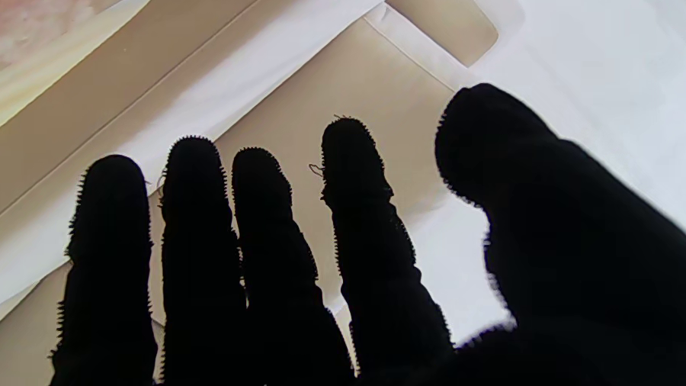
how far is the surface at (623,40) from the surface at (669,120) in real life
Report lengths in centimeters. Tell me briefly.
Roughly 12.8 centimeters in a straight line.

how far is the surface at (655,52) from the surface at (613,59) in real life
Report lengths in centimeters. Tell me briefly.
Roughly 7.4 centimeters in a straight line.

how far is the surface at (412,65) from the surface at (10,178) in real life
Report lengths in centimeters. Tell me briefly.
Roughly 42.3 centimeters in a straight line.

Quick one: the surface at (10,178) or the surface at (623,40), which is farther out from the camera? Tell me briefly.
the surface at (623,40)

what depth is the surface at (613,59) at
Report lengths in centimeters. Answer in a sentence.
I'd say 60.3 centimeters.

